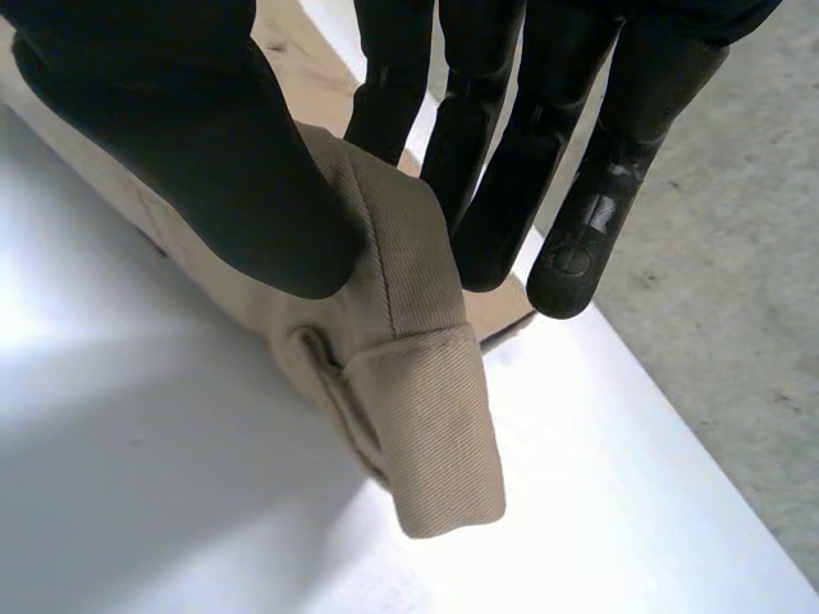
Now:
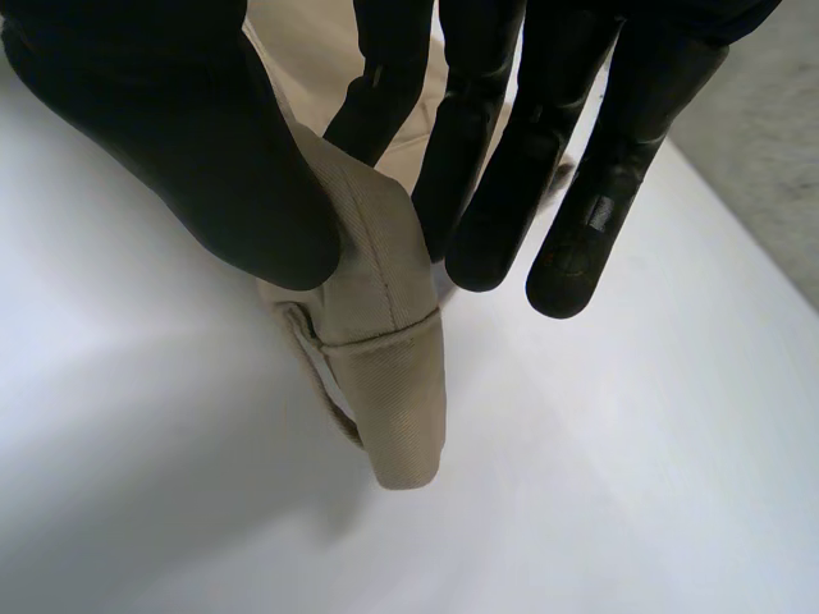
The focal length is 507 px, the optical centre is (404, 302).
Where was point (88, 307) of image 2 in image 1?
out of view
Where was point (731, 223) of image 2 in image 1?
[592, 309]
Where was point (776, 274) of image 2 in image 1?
[632, 360]
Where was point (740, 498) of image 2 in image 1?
out of view
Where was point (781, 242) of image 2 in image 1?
[635, 329]
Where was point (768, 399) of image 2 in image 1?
[641, 503]
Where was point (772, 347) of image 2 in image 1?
[638, 441]
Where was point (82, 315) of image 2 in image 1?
out of view
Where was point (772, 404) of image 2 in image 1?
[645, 509]
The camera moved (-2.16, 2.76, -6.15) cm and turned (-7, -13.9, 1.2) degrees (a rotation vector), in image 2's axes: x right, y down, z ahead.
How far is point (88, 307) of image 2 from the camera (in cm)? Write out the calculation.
Same point in image 1: out of view, so can't triangulate
Depth: about 19.0 cm
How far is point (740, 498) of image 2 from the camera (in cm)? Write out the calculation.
Same point in image 1: out of view, so can't triangulate
Depth: about 32.9 cm
